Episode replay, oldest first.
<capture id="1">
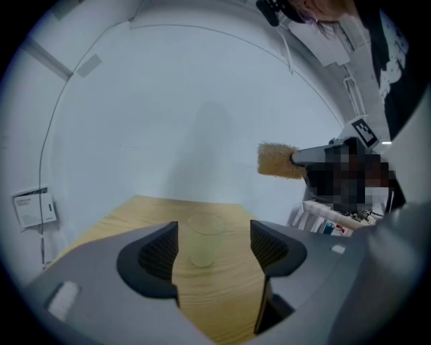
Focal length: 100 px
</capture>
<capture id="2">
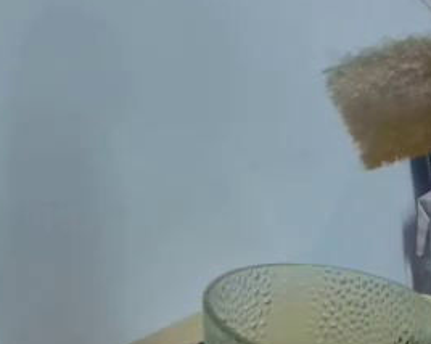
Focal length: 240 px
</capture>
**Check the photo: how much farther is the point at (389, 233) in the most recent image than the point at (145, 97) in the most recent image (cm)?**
Approximately 20.7 centimeters.

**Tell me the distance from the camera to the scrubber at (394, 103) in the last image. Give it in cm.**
Approximately 9.7 centimeters.

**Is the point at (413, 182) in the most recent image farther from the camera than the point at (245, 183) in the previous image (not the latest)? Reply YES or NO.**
YES.

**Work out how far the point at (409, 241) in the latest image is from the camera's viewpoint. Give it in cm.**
Approximately 70.8 centimeters.

